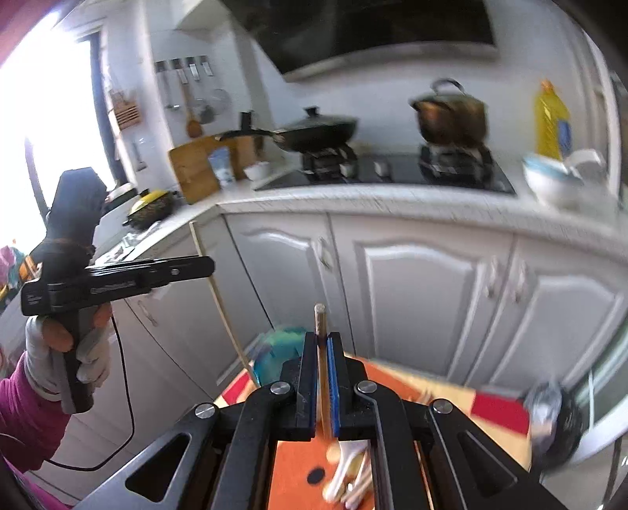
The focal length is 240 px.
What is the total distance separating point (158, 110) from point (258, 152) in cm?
55.4

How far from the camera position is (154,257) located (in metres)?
0.616

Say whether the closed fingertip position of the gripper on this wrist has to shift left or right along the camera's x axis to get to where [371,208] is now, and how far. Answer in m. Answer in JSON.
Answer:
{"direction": "right", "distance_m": 0.115}

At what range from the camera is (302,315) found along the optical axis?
37.36 inches

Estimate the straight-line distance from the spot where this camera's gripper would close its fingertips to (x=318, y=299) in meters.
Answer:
0.695

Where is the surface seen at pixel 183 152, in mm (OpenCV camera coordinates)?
(-586, -555, 843)

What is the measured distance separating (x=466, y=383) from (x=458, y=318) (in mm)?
329

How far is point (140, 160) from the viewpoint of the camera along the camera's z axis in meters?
0.874

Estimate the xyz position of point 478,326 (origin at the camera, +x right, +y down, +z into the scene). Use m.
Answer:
(0.430, 0.128, 0.529)

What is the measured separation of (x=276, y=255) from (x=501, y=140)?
954 millimetres

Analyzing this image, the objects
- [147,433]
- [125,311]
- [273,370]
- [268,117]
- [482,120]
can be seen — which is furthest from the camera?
[268,117]

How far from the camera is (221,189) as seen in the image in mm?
1003

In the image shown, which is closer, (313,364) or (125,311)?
(313,364)

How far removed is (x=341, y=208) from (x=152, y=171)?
1.068 metres

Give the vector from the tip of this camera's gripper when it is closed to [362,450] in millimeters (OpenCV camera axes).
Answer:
(71, 236, 176)

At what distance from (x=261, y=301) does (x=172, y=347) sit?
1.487ft

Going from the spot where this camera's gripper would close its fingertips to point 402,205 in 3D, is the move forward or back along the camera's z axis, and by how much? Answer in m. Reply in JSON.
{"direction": "forward", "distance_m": 0.316}

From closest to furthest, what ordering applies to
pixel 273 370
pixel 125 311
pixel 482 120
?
pixel 273 370
pixel 482 120
pixel 125 311

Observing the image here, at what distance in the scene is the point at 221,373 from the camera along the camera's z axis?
943 millimetres

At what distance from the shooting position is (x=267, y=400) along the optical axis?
6.8 cm

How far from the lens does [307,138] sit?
26.23 inches

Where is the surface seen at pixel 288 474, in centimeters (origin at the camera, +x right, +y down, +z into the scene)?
(-4.6, 31.9, 29.4)

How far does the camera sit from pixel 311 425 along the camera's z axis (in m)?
0.064

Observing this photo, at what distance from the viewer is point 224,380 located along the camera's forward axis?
959 mm

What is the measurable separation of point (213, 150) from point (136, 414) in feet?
3.862

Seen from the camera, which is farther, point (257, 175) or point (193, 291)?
point (257, 175)

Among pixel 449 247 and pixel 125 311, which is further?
pixel 125 311
